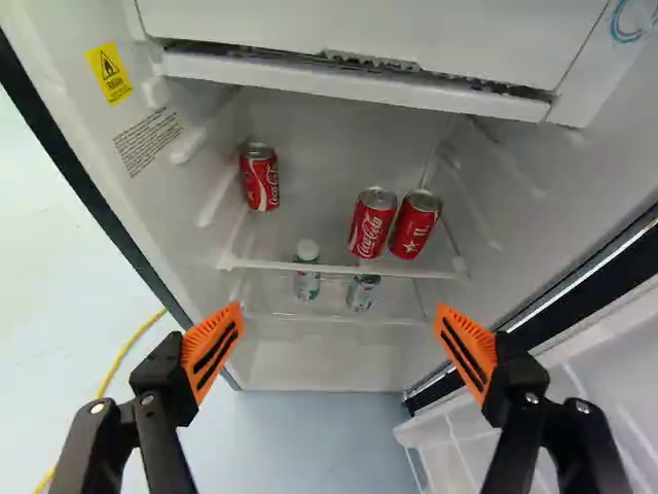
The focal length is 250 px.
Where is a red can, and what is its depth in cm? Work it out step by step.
Location: (370, 223)
Edges: (359, 257), (382, 188)
Size in the image = sqrt((382 - 359)**2 + (257 - 188)**2) = 73 px
Physical size ~ 11.1 cm
Depth = focal length * physical size / size in the image = 250 * 11.1 / 73 = 38.0 cm
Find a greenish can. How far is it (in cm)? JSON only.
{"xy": [364, 291], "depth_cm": 48.4}
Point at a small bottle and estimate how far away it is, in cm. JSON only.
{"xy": [307, 286], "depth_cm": 50.9}
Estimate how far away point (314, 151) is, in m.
0.514
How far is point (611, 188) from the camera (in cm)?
20.9
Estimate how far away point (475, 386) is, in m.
0.131
